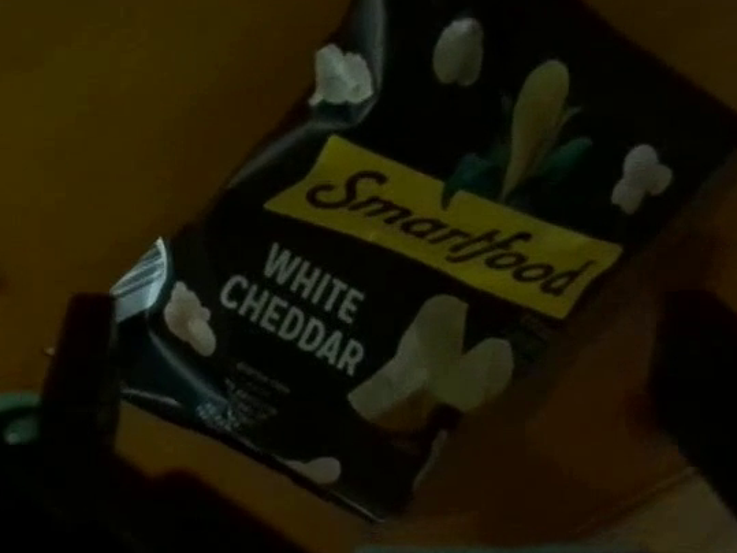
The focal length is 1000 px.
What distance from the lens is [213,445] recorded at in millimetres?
323

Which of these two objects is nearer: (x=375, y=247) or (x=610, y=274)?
(x=375, y=247)

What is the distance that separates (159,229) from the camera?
28.2 centimetres

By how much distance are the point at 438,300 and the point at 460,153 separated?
0.049 metres

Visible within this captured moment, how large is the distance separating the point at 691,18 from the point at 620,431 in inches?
5.60

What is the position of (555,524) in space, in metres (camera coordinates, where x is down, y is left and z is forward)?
(0.086, -0.064, 0.376)

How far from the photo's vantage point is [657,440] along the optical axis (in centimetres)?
36.8

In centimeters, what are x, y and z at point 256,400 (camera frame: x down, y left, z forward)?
(3.2, 2.9, 26.1)

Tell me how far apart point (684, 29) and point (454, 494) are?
0.552 ft

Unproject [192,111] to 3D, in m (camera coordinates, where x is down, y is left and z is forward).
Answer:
(-0.045, 0.048, 0.268)

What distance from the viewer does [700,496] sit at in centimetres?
37.0

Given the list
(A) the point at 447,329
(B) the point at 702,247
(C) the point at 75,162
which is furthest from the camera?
(B) the point at 702,247

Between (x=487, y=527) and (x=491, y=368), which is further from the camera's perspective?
(x=487, y=527)

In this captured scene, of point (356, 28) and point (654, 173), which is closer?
point (356, 28)

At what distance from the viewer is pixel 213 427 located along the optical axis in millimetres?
268

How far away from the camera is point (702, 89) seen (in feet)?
0.948

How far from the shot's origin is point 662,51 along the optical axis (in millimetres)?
296

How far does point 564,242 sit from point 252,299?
3.44 inches

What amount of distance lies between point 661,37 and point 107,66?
154 mm

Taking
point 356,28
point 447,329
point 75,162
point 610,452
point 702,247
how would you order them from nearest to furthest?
point 356,28
point 75,162
point 447,329
point 702,247
point 610,452

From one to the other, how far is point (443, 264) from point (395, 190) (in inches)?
1.40

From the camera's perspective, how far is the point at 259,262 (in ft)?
0.834

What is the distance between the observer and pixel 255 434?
0.875ft
